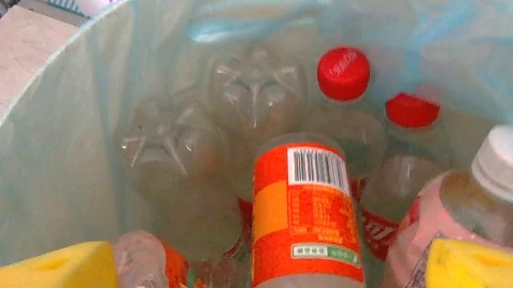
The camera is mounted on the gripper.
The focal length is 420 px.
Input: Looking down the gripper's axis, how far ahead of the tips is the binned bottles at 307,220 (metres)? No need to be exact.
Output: 0.09 metres
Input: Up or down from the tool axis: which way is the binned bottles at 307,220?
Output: down
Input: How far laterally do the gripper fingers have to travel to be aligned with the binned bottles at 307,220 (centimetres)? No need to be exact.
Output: 2 centimetres to the right
